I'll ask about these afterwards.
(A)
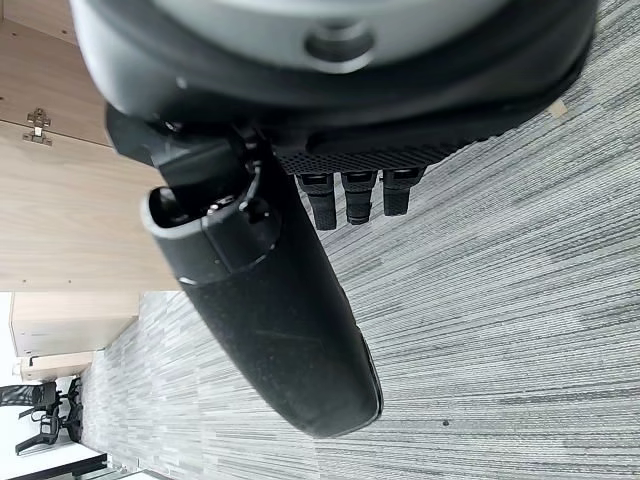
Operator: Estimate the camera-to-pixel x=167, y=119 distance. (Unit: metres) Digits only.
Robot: 0.053
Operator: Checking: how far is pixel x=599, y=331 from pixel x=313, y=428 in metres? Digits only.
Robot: 0.589
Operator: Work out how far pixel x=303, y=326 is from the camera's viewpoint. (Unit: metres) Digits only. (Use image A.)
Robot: 0.068
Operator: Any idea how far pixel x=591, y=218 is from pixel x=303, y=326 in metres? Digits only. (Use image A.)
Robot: 0.608
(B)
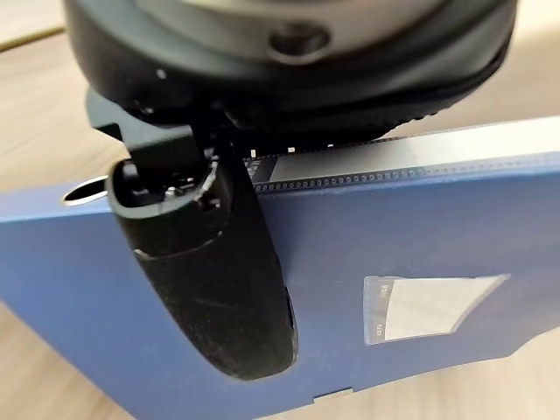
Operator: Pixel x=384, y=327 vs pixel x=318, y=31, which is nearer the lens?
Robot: pixel x=318, y=31
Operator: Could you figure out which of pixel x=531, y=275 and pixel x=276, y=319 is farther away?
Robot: pixel x=531, y=275
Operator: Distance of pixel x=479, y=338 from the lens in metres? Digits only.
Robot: 0.157
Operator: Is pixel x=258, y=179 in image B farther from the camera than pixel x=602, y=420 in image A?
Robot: no
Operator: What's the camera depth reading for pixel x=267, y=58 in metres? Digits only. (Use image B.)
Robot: 0.046
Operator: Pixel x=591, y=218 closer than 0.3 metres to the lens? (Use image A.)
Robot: no
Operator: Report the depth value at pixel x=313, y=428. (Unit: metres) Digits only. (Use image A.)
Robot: 0.081
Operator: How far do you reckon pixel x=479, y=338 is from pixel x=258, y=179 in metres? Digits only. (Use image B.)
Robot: 0.168
